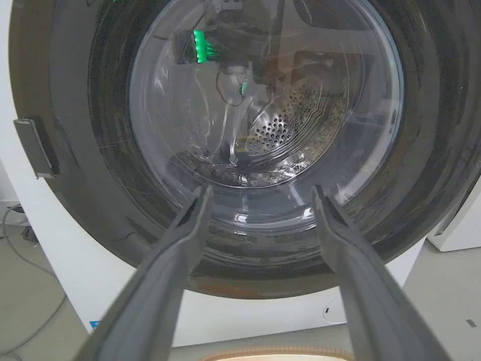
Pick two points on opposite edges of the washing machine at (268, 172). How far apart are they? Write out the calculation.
Actual span ~ 54.8 cm
Endpoints: (7, 172), (479, 172)
Apparent span = 479 - 7 = 472 px
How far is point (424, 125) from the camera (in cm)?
27.6
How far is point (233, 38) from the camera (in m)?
0.269
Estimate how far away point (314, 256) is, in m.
0.352
